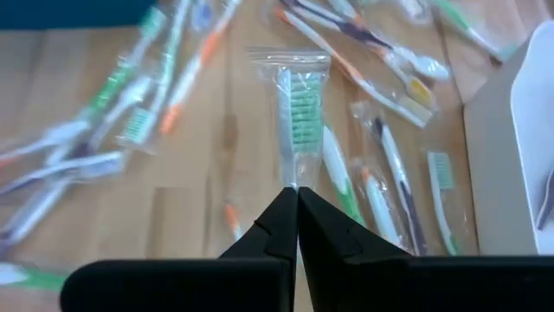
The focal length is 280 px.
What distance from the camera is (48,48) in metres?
0.276

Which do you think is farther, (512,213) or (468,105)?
(468,105)

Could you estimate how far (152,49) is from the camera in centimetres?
26.6

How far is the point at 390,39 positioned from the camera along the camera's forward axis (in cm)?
26.6

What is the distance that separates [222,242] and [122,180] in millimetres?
98

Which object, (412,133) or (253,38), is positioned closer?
(412,133)

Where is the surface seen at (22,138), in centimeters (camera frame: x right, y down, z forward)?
(-22.1, -1.4, 24.4)

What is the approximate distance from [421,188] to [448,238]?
41 mm

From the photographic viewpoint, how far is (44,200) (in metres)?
0.216

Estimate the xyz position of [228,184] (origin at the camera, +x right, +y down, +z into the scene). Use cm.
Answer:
(-3.7, 2.4, 22.8)

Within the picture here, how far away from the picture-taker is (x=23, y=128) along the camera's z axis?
9.72 inches

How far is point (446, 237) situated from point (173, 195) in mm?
211

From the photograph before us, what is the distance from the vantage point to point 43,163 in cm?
22.2

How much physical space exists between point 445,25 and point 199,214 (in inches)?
11.46

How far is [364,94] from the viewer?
0.251 metres

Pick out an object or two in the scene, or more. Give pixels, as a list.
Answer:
- green brush (302,117)

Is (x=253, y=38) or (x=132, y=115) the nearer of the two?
(x=132, y=115)

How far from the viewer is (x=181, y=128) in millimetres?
245
